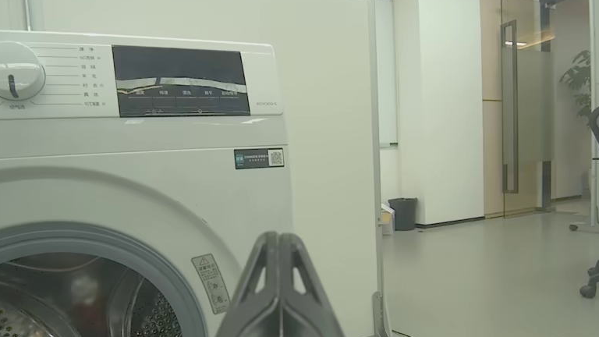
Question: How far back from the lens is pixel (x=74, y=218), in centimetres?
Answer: approximately 29.1 cm

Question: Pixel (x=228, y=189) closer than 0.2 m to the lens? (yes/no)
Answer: no

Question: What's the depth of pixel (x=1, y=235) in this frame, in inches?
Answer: approximately 10.6 in

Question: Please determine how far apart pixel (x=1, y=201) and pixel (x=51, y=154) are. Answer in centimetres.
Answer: approximately 5.0 cm

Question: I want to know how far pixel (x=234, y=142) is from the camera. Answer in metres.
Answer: approximately 0.362 m

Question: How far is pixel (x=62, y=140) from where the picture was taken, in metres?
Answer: approximately 0.281 m

